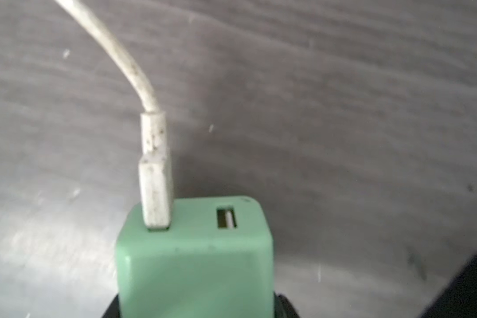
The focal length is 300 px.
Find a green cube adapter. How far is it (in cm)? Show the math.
Position in the image: (197, 287)
Endpoints: (119, 299), (274, 293)
Size in the image = sqrt((274 - 119)**2 + (299 - 293)**2) = 155 px
True size ~ 3.9 cm
Distance = focal length * true size / size in the image = 300 * 3.9 / 155 = 7.5 cm
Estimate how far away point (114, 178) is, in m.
0.108
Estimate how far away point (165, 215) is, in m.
0.076
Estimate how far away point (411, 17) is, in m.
0.091
